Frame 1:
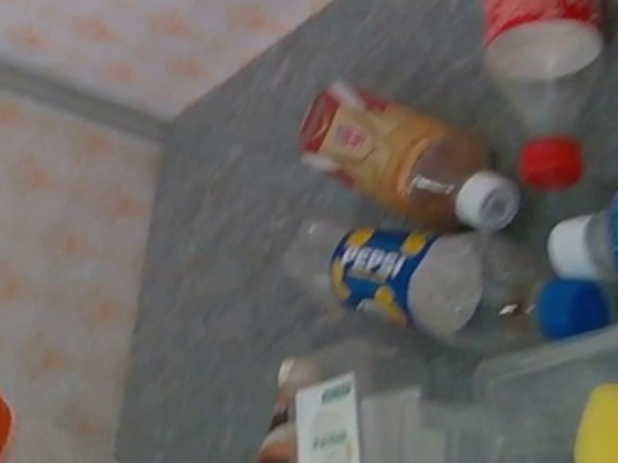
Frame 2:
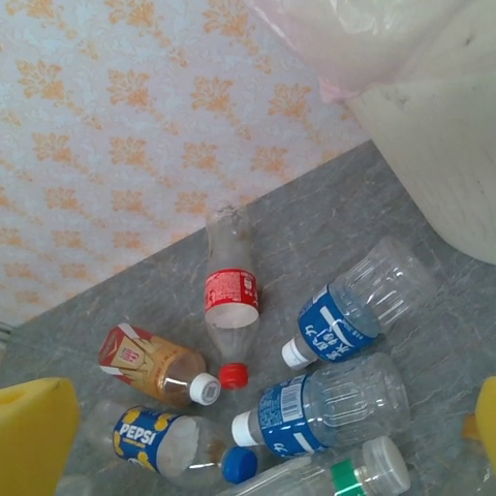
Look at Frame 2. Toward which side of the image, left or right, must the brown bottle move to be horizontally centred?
right
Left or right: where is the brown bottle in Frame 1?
right
